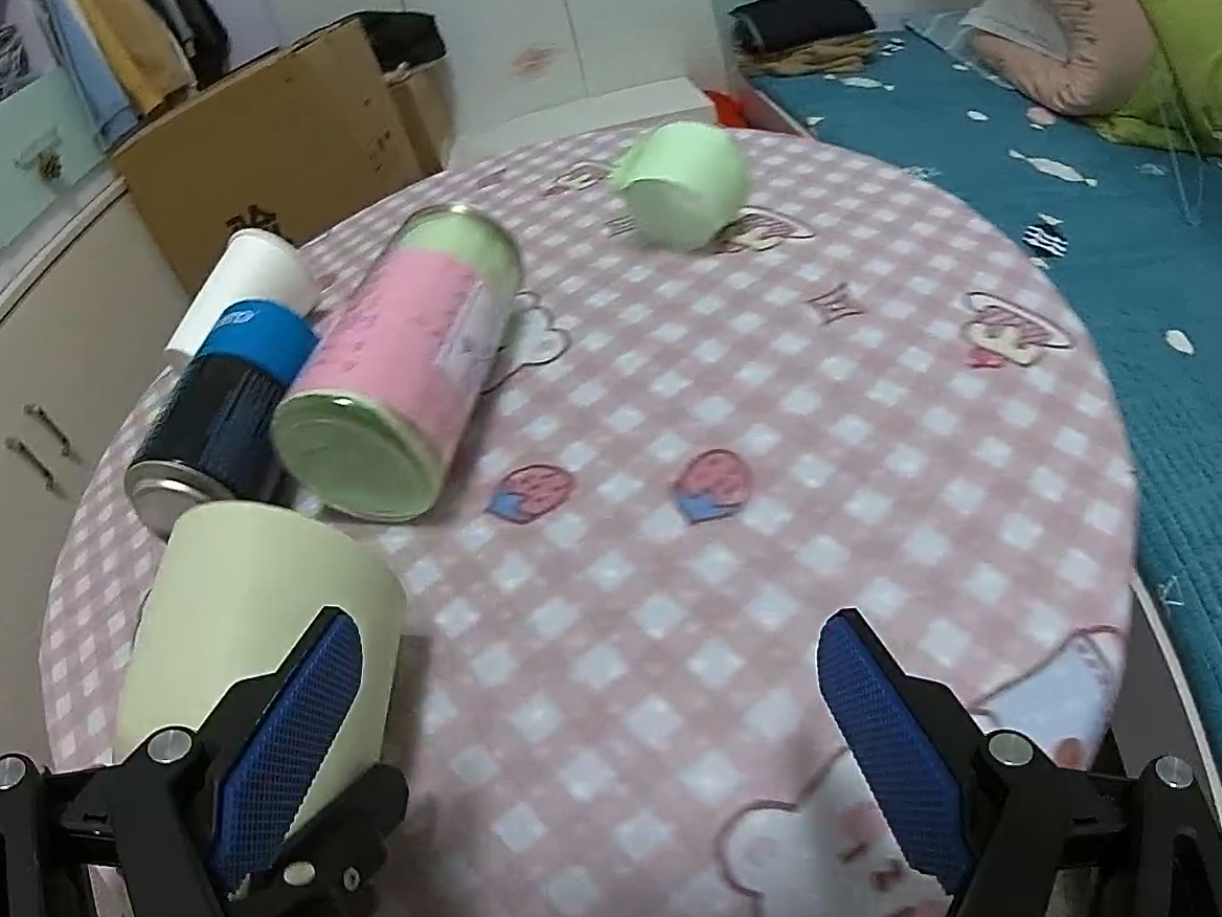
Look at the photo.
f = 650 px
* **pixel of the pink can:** (x=398, y=350)
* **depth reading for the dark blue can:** 234 mm.
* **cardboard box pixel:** (x=272, y=151)
